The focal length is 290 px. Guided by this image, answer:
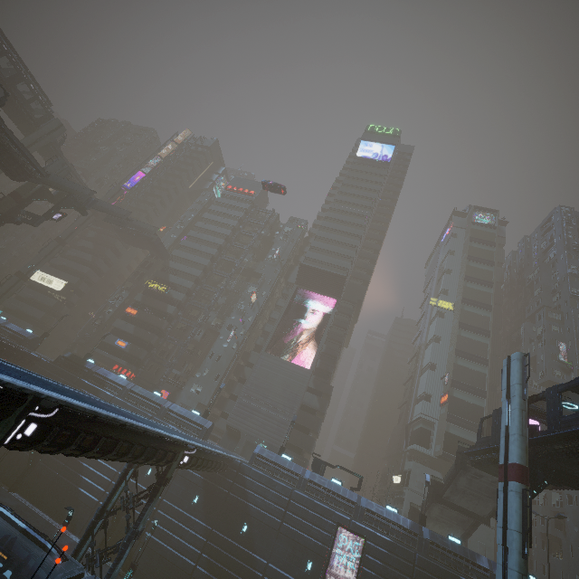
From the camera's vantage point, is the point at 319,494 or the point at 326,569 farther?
the point at 319,494

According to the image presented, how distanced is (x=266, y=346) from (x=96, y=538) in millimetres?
29949

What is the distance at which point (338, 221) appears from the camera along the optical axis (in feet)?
202

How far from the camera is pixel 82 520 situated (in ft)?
95.5

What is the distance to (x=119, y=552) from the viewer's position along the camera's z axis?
55.6ft

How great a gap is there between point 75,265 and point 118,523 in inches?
2150

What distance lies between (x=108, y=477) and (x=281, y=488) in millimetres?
18770

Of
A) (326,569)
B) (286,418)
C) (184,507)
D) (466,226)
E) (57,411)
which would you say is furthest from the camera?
(466,226)

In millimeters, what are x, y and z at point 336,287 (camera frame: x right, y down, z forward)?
(8716, -423, 54156)

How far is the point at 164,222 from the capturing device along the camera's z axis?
7969 cm

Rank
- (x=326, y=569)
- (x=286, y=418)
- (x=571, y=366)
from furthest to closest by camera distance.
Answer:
(x=571, y=366) → (x=286, y=418) → (x=326, y=569)

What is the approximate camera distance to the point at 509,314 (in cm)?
7438

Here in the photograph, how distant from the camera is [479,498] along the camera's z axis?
29078mm

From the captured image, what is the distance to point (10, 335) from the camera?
42000 millimetres

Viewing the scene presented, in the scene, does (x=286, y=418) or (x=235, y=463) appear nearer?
(x=235, y=463)

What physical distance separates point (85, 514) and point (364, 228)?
194 ft

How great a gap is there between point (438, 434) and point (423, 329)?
26.8m

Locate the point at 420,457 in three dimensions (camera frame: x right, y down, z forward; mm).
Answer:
(22550, 28948, 49938)

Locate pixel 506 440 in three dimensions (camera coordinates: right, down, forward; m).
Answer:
(14.86, 10.33, 19.86)

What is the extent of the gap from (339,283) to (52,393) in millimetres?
47958

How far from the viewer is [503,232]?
7181 cm

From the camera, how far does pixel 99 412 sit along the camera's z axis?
10.2 m
